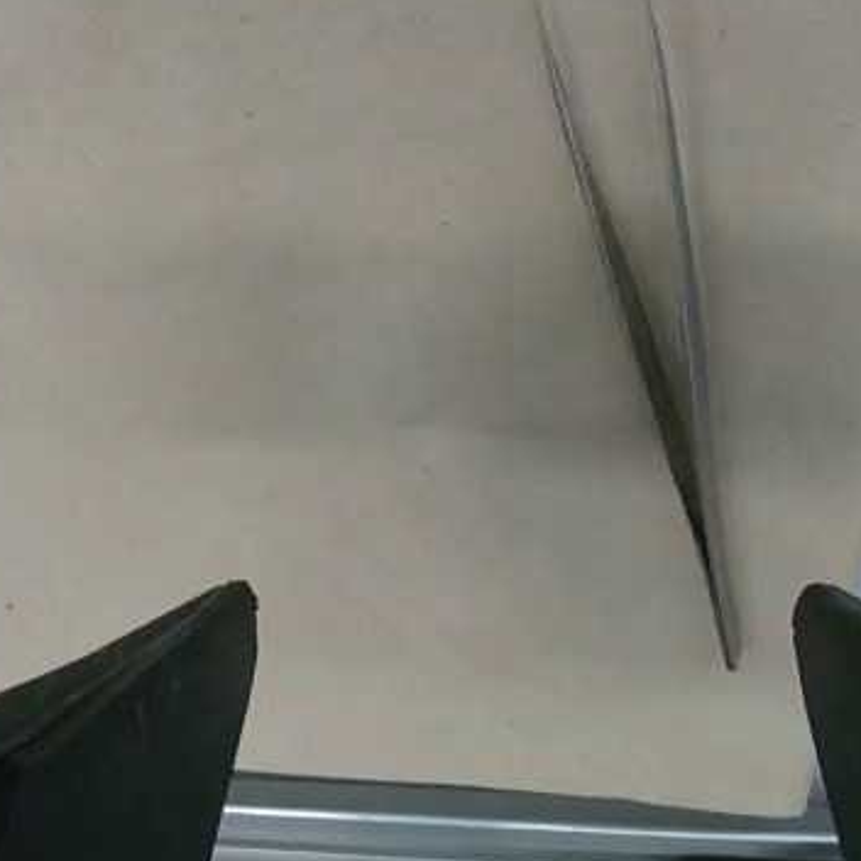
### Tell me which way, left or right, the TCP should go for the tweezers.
right

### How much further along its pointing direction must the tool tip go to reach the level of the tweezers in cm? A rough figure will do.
4

